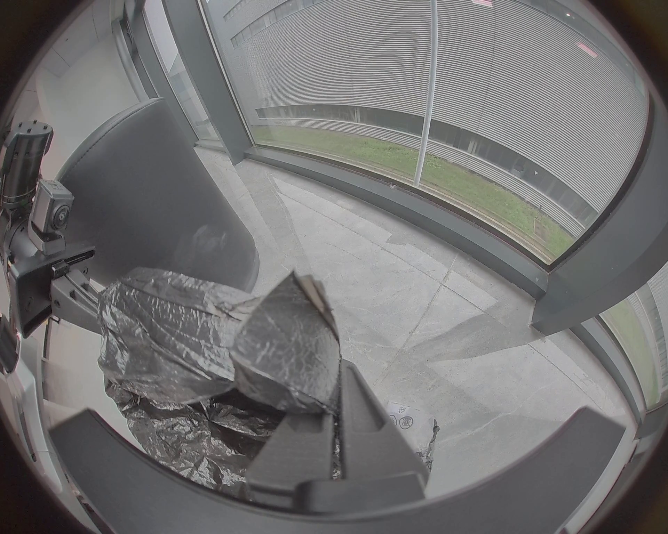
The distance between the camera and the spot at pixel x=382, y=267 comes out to 437 mm.
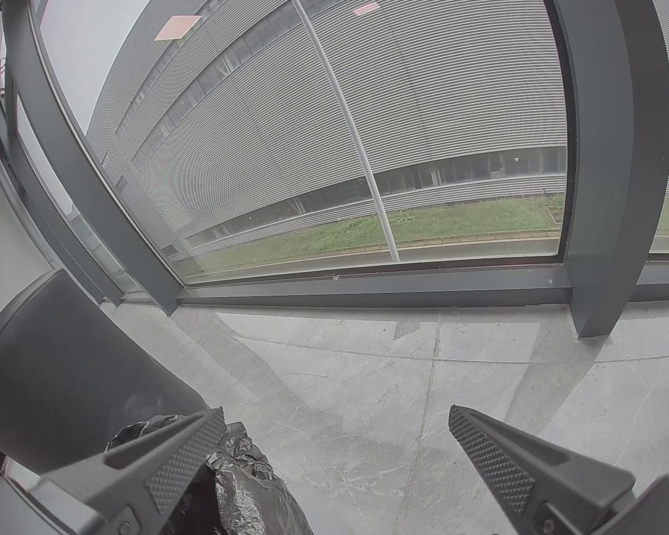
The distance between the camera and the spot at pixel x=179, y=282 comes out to 1081 mm.
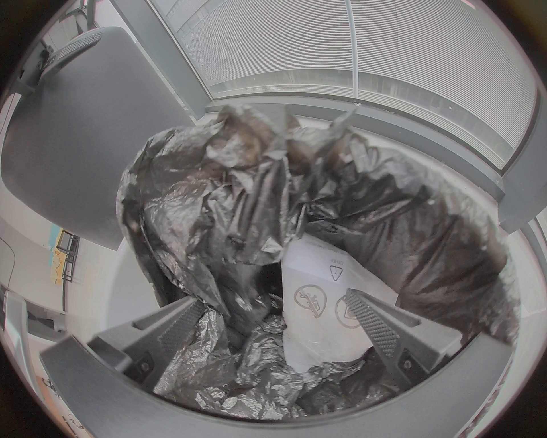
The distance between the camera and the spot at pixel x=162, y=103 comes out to 149 mm.
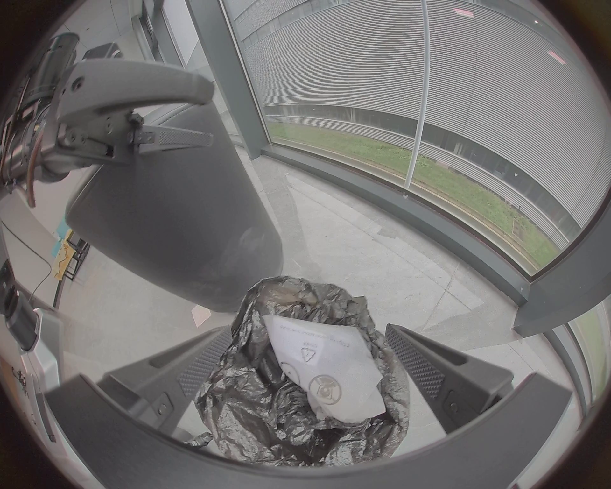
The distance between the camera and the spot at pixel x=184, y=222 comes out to 186 mm.
